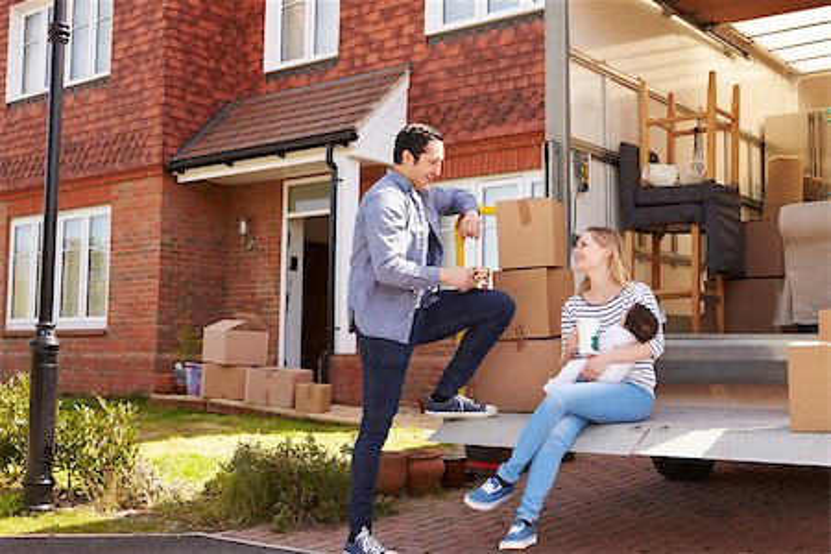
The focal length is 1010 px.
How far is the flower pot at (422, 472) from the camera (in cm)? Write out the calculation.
Endpoints: (424, 450), (424, 494)
Real span ≈ 28.8 cm
Apparent span = 494 - 450 = 44 px
Distance = focal length * real span / apparent span = 1010 * 28.8 / 44 = 661.1 cm
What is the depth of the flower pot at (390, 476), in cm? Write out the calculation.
Endpoints: (393, 450), (390, 495)
Real span ≈ 28.3 cm
Apparent span = sqrt((393 - 390)^2 + (495 - 450)^2) = 45 px
Distance = focal length * real span / apparent span = 1010 * 28.3 / 45 = 635.2 cm
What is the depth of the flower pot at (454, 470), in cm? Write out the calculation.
Endpoints: (454, 457), (454, 487)
Real span ≈ 20.1 cm
Apparent span = 487 - 457 = 30 px
Distance = focal length * real span / apparent span = 1010 * 20.1 / 30 = 676.7 cm
